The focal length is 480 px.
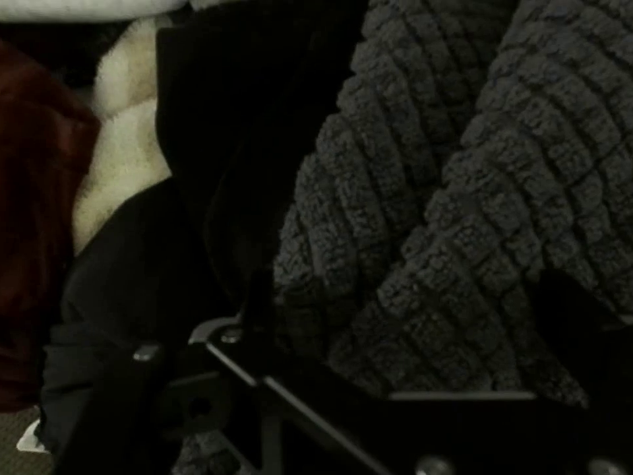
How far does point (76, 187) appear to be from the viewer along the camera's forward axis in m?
0.243

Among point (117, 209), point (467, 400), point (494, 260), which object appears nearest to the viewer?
point (467, 400)

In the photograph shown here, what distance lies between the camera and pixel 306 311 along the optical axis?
0.528 ft

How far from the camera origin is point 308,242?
0.164 meters

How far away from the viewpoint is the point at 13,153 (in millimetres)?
235

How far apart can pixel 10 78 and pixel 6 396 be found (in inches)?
7.77

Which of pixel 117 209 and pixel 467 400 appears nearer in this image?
pixel 467 400

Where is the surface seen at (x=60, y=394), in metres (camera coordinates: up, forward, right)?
(-0.081, 0.250, -0.132)

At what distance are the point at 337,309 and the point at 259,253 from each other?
5.4 centimetres

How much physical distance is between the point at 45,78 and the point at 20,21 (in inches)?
1.58

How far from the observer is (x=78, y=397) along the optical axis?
238mm

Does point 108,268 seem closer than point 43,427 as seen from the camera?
Yes

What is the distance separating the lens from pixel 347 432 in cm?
7.9

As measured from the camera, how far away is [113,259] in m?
0.233

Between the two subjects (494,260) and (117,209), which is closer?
(494,260)

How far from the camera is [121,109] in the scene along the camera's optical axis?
242 millimetres

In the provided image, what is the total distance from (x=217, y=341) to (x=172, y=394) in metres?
0.015

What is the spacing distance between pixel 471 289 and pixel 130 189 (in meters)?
0.170

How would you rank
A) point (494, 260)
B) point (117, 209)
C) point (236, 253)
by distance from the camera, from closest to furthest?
point (494, 260) < point (236, 253) < point (117, 209)

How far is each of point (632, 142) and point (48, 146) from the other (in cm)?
24.2

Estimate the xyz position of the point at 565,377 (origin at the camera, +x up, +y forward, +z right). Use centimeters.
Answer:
(-4.3, 14.9, 7.7)

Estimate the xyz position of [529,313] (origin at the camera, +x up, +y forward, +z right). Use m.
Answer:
(-0.023, 0.147, 0.065)

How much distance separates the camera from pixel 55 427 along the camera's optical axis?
25.3cm
